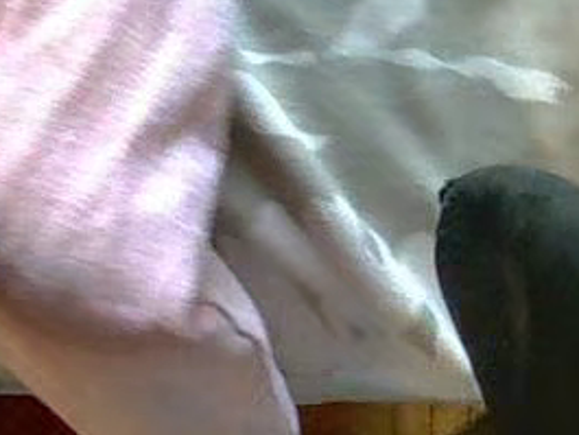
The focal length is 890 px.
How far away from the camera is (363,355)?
17.2 centimetres

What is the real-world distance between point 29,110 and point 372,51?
0.075 metres

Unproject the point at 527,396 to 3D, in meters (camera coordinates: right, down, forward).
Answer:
(0.022, 0.017, 0.085)

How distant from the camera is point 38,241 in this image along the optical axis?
0.342 feet

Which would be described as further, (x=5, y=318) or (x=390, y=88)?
(x=390, y=88)

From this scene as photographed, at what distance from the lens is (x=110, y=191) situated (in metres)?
0.105

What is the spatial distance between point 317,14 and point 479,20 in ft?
0.092

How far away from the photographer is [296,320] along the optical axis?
17.2 cm

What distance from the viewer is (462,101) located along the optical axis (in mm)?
157

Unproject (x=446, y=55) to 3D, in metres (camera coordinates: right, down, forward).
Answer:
(0.026, -0.027, 0.158)

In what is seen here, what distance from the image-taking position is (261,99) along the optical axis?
16.1 centimetres

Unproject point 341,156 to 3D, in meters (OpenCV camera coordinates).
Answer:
(0.009, -0.011, 0.164)

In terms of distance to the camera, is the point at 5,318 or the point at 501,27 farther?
the point at 501,27

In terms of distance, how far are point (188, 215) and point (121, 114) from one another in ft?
0.049

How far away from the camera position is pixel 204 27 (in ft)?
0.367

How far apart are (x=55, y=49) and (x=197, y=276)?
33 millimetres

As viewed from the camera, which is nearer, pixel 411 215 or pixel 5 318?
pixel 5 318

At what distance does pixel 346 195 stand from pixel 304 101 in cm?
1.9

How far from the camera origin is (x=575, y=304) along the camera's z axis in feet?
0.255

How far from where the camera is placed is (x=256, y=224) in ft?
0.547

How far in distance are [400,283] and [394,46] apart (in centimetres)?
4.2
